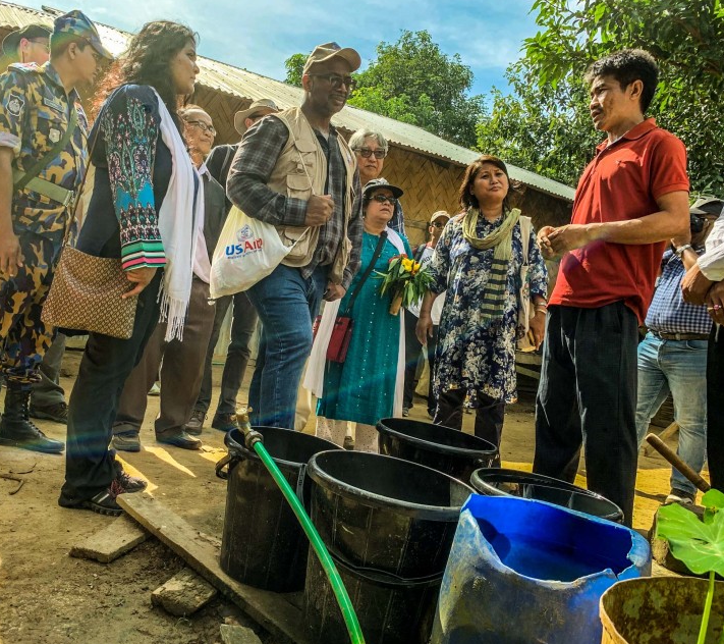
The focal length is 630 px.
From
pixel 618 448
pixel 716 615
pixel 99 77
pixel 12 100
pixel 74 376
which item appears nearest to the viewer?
pixel 716 615

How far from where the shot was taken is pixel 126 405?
3984mm

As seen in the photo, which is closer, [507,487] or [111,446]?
[507,487]

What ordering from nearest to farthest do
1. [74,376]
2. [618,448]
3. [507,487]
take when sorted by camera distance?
[507,487] < [618,448] < [74,376]

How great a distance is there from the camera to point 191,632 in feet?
6.56

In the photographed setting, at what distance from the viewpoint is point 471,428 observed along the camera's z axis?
6793mm

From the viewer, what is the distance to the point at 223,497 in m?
3.25

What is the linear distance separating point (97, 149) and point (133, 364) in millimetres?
971

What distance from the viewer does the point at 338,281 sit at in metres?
3.41

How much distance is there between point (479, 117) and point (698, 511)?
124ft

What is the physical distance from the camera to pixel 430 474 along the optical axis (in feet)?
7.07

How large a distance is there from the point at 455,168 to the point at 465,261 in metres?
7.72

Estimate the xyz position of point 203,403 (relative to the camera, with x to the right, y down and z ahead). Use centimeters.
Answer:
(-122, 62, 484)

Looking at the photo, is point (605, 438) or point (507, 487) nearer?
point (507, 487)

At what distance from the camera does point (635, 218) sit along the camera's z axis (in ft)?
8.99

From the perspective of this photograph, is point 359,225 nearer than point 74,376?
Yes

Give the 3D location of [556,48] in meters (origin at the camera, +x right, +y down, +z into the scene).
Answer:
(2.12, -2.98, 6.90)

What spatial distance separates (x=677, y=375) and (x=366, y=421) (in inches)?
86.5

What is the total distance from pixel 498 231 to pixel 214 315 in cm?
208

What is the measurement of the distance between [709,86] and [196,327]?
5.79 m

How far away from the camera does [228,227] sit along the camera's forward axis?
311cm

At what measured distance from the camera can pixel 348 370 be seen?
4.19m

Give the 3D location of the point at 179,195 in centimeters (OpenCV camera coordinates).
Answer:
(-83, -58, 287)
